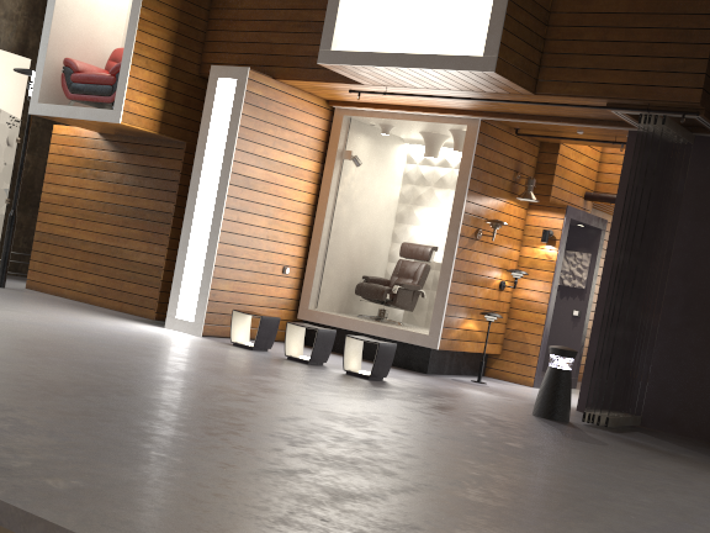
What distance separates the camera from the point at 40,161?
55.4 feet

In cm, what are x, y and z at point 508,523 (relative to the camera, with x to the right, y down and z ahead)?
(74, 124, 531)

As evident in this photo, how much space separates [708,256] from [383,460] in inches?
238

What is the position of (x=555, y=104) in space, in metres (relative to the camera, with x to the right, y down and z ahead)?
(1.95, -1.58, 10.87)

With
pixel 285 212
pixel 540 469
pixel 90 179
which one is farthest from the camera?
pixel 90 179

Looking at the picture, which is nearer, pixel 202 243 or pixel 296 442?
pixel 296 442

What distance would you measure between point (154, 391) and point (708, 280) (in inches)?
247

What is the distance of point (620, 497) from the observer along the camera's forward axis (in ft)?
22.0

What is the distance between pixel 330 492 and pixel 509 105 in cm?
732

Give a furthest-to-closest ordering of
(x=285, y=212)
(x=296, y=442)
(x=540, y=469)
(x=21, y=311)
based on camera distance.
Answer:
(x=285, y=212)
(x=21, y=311)
(x=540, y=469)
(x=296, y=442)

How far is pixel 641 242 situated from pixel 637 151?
2.92 feet

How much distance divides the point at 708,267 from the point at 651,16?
261cm

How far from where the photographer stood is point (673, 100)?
401 inches

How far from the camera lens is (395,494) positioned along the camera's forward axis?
216 inches

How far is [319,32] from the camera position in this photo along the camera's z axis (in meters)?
12.4

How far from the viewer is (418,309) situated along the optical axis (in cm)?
1472

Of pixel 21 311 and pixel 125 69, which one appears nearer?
pixel 21 311

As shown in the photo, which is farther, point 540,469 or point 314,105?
point 314,105

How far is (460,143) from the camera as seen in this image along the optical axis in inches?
522

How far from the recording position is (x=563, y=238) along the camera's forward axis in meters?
13.9

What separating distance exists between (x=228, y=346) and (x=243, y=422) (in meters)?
5.01

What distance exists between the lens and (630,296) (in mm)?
10450

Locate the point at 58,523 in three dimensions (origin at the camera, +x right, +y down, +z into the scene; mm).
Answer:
(-1050, 912, 3796)
